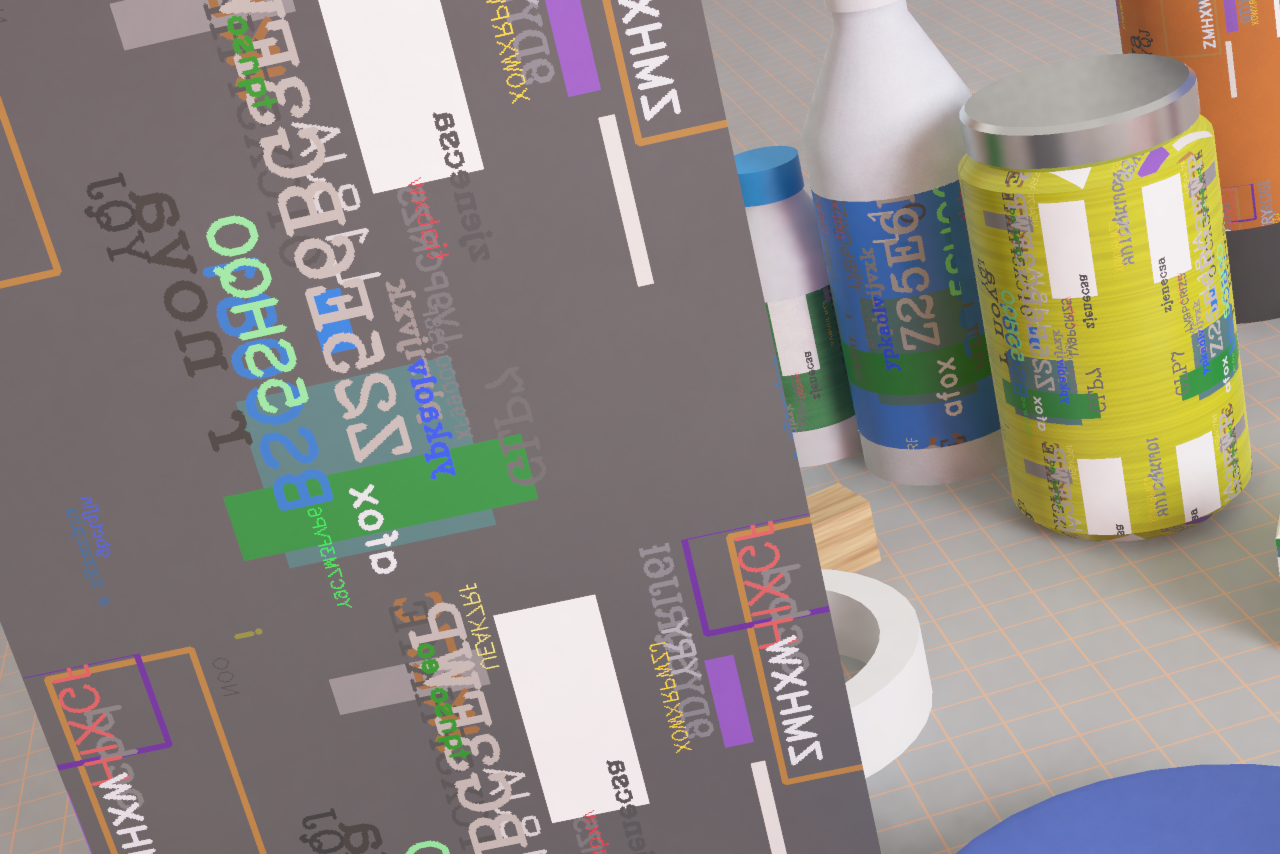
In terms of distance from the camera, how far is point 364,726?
0.507m

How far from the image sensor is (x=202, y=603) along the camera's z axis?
0.493 metres

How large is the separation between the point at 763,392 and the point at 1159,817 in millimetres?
165

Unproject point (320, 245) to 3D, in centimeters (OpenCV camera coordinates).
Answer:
(-7.0, -4.0, 45.9)

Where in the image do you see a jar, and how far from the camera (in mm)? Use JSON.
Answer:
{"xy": [1106, 295], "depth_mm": 661}

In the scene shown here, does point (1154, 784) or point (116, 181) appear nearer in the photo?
point (116, 181)

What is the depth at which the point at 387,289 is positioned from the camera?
46.3 cm

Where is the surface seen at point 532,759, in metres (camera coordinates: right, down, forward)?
(-0.026, 0.081, 0.512)

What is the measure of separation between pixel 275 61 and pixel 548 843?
20.4 cm

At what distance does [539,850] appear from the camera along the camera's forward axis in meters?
0.522

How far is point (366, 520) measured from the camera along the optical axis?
48.5 cm

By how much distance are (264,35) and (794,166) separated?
1.200ft

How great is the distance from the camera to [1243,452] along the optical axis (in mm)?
703

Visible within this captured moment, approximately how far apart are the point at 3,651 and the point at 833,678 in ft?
1.414

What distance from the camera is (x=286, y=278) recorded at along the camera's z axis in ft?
1.514

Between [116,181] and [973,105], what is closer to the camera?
[116,181]

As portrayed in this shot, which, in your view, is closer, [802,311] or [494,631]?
[494,631]

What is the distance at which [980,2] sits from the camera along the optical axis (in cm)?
140.2
